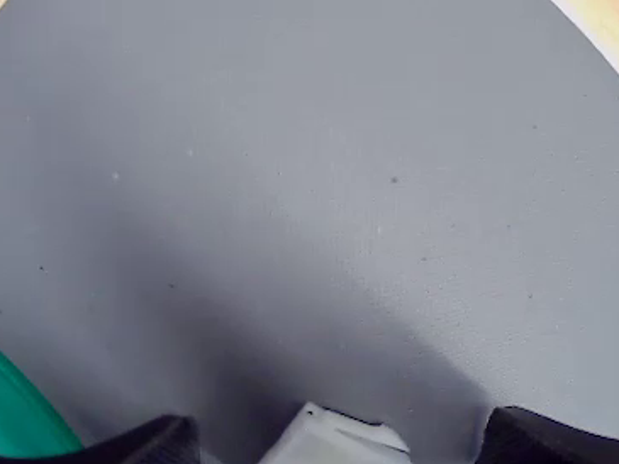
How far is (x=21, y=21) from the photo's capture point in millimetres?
90

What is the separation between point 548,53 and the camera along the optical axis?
0.091 m

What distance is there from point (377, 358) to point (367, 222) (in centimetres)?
2.6

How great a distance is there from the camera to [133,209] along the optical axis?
8.8cm

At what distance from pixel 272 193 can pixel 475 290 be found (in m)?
0.043

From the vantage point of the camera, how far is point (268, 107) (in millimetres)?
89

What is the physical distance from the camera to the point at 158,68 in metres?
0.090

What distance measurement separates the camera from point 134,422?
85 mm

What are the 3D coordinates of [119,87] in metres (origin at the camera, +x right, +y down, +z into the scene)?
(-0.040, -0.029, 0.089)

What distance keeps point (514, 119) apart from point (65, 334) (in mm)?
107

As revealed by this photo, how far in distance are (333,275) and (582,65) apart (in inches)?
3.00

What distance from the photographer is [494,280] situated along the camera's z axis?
88 millimetres

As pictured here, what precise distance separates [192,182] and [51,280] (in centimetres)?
4.1

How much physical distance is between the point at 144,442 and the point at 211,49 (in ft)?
0.252

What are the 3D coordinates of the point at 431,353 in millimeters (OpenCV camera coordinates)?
(23, 24, 87)

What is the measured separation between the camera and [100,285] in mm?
87

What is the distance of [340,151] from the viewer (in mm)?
89

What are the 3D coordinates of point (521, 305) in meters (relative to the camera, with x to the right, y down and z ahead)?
(0.042, 0.016, 0.088)
